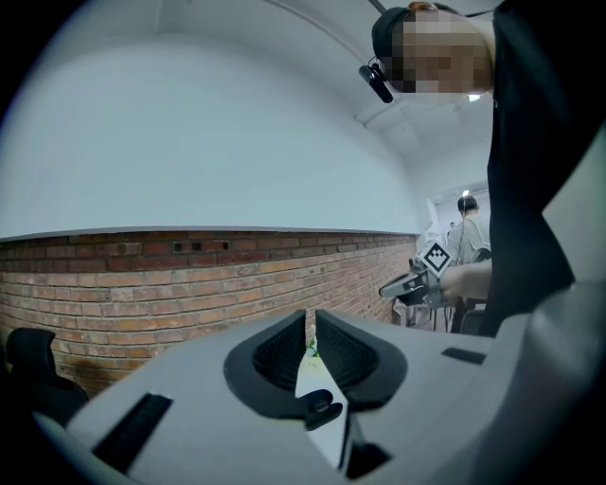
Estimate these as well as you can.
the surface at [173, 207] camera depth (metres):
0.36
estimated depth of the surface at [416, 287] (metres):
0.29
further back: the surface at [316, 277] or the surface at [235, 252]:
surface at [316, 277]
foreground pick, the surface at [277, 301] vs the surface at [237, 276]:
surface at [237, 276]
